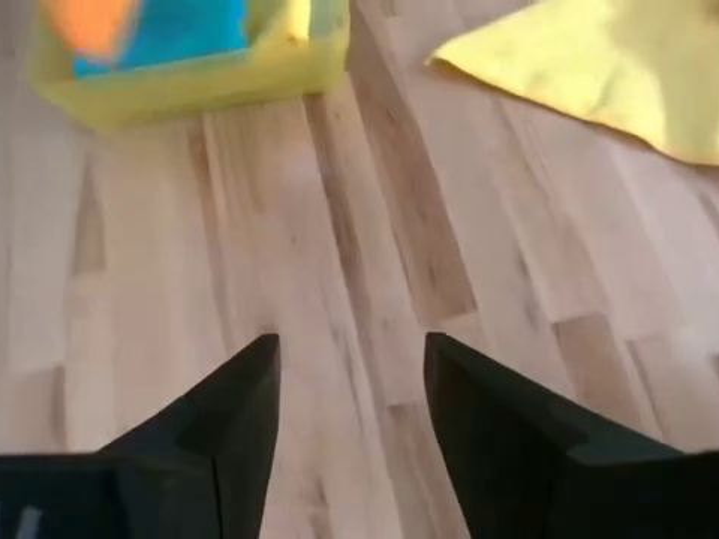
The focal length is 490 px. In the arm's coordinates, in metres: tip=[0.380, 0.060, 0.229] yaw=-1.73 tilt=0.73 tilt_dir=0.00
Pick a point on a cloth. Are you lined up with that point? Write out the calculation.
Cloth: pixel (656, 68)
Where the gripper would land, going straight down: (375, 420)
Error right in the image ≈ 0.241 m
Error up in the image ≈ 0.272 m
Image right, in the arm's axes = (cos(yaw), sin(yaw)) = (cos(-1.73), sin(-1.73)) = (-0.159, -0.987)
Image up, in the arm's axes = (-sin(yaw), cos(yaw)) = (0.987, -0.159)
Move = error right · image right + error up · image up = 0.241 · (-0.159, -0.987) + 0.272 · (0.987, -0.159) = (0.230, -0.281) m
New position = tip + move = (0.380, 0.060) + (0.230, -0.281) = (0.610, -0.221) m
Length of the move = √(0.230² + (-0.281)²) = 0.363 m
Lined up (within 0.02 m)? 0.363 ≥ 0.02, so no
